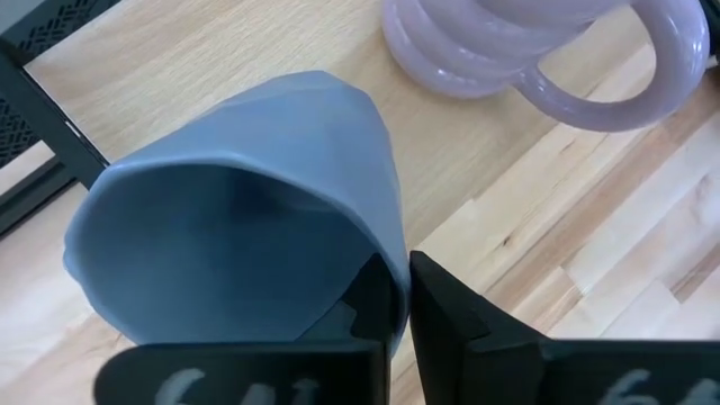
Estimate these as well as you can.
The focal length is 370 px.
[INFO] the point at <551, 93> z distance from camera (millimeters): 183
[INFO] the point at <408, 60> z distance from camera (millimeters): 181
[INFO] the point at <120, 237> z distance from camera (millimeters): 105
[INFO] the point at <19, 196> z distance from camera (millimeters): 295
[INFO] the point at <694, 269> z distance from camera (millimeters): 401
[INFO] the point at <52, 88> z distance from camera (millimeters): 178
